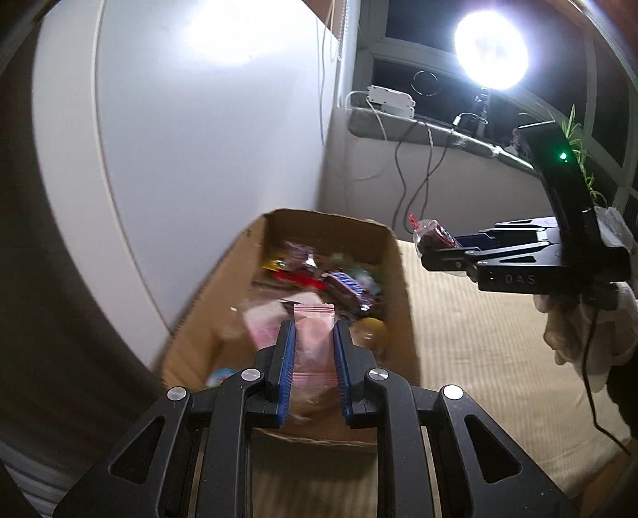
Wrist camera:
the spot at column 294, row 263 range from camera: 269 mm
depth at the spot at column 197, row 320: 179 mm
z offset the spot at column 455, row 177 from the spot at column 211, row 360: 377 mm
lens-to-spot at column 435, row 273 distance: 338 mm
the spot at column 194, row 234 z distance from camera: 189 mm
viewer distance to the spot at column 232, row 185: 233 mm
